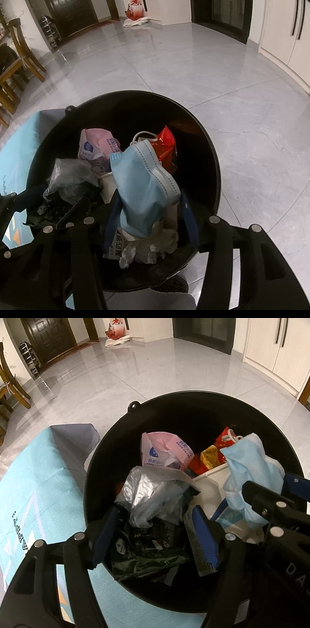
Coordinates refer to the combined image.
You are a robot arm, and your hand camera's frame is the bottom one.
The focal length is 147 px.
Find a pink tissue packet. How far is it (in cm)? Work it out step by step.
Position in the image: (164, 451)
Opposite edges: (141, 447), (194, 454)
Apparent size = sqrt((194 - 141)^2 + (454 - 447)^2) = 53 px
Physical size: about 6.5 cm
Distance = focal length * physical size / apparent size = 147 * 6.5 / 53 = 18.0 cm
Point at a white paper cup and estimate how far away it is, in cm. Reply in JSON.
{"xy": [210, 484], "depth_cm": 14.8}
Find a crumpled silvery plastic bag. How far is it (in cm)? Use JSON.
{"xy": [150, 494], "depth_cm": 10.6}
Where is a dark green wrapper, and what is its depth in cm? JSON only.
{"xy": [145, 554], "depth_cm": 9.7}
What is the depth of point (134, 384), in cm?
80.9
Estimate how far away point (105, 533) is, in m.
0.083
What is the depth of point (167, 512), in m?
0.113
